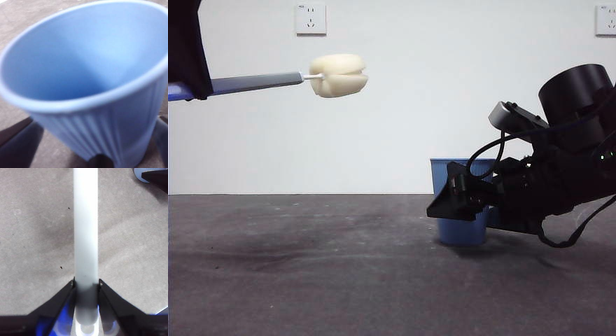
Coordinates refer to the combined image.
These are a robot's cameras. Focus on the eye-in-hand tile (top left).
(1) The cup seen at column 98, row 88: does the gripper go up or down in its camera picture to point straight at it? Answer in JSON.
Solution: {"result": "up"}
